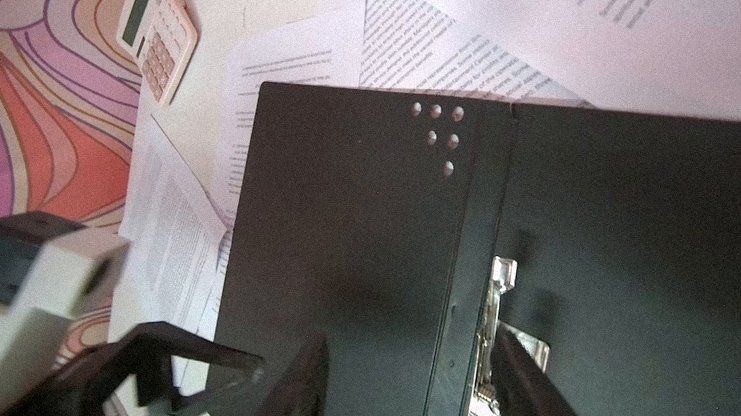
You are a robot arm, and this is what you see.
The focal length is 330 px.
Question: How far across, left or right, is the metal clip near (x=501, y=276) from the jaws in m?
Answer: right: 0.051

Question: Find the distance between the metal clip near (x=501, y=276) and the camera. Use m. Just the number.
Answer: 0.171

